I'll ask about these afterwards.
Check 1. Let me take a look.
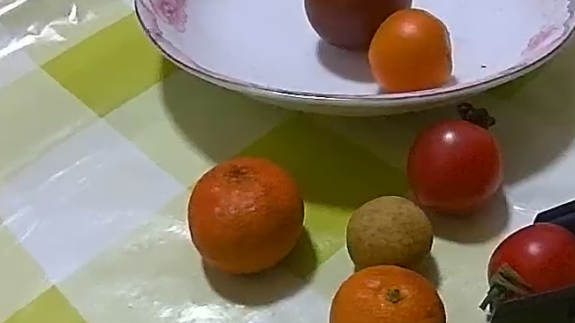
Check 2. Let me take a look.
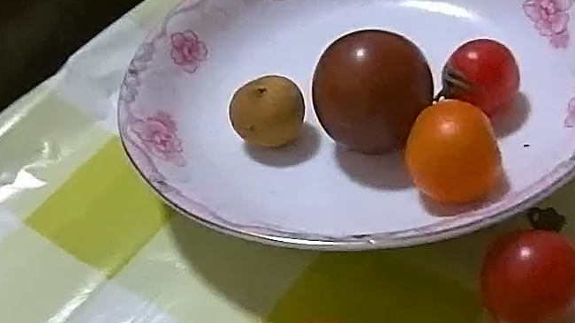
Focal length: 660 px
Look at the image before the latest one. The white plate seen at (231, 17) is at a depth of 267 mm.
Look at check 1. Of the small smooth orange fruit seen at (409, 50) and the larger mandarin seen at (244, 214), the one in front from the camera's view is the larger mandarin.
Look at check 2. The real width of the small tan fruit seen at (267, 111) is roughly 27 mm.
